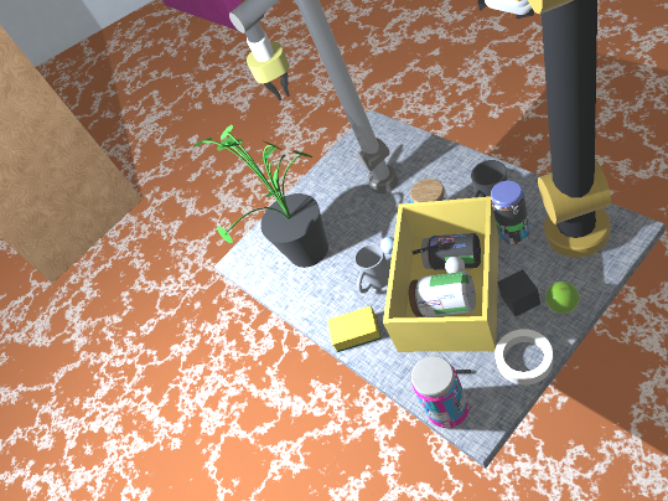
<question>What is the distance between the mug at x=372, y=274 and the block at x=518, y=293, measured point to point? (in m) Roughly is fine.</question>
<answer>It's about 0.3 metres.</answer>
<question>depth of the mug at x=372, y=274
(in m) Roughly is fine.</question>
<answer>Depth: 1.5 metres.</answer>
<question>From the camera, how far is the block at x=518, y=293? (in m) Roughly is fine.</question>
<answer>Around 1.4 metres.</answer>
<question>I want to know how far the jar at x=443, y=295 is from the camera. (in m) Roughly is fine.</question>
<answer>1.4 metres from the camera.</answer>
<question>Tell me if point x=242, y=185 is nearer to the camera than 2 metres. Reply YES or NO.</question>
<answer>NO</answer>
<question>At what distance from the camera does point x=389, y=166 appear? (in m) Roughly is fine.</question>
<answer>Approximately 1.7 metres.</answer>
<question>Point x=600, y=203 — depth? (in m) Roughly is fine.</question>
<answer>Close to 1.3 metres.</answer>
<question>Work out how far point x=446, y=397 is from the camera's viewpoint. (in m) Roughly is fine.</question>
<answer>About 1.2 metres from the camera.</answer>
